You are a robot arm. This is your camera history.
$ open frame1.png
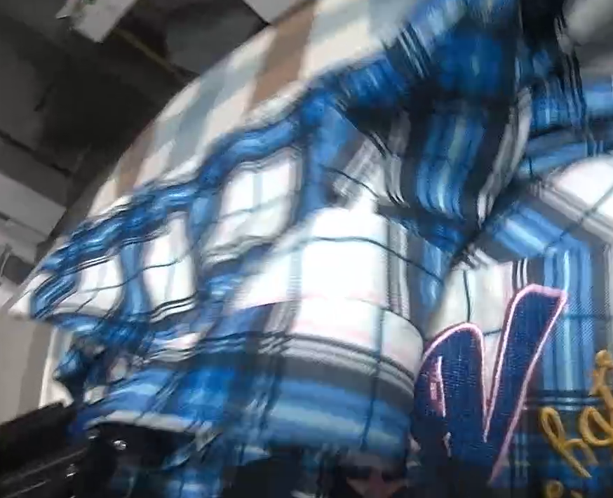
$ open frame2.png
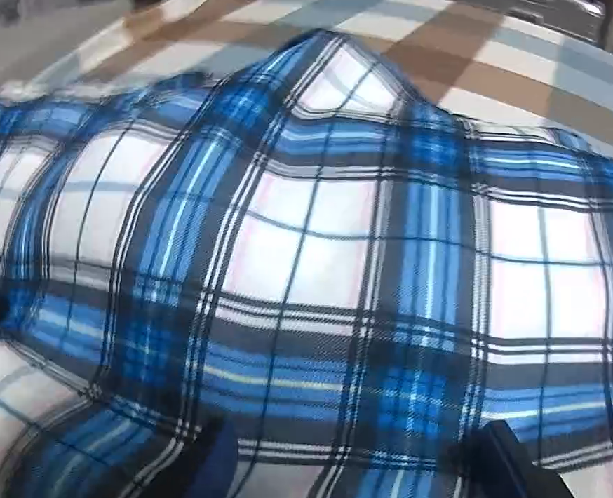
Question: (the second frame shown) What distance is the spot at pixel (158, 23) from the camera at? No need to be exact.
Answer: Somewhere near 0.4 meters.

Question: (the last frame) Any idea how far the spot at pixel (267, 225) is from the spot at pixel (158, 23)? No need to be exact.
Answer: 0.3 meters or so.

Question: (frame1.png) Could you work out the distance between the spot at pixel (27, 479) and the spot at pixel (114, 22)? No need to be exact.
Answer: Straight line: 1.8 meters.

